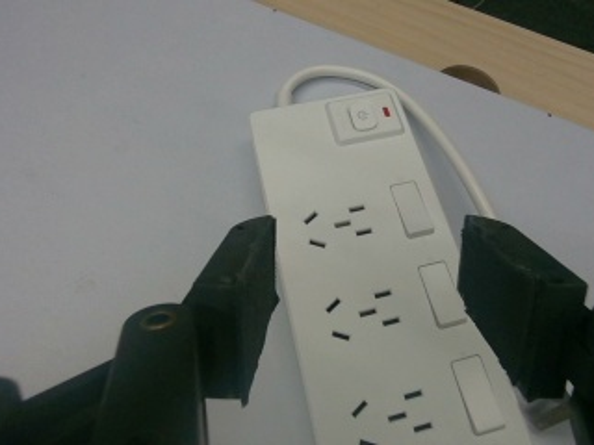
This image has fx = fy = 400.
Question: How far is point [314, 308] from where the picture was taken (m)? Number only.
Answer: 0.178

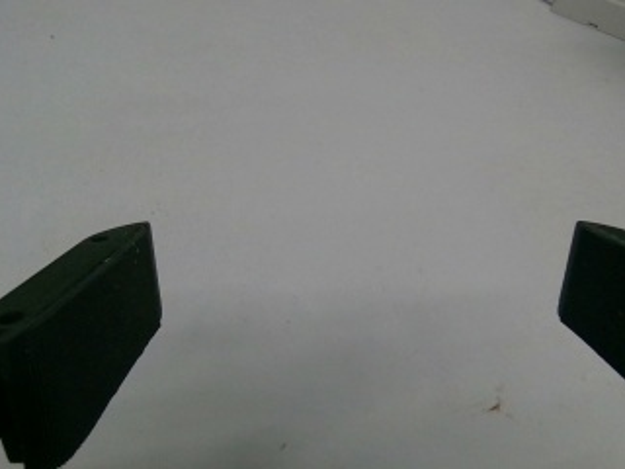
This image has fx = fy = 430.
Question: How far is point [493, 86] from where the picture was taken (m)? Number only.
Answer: 0.273

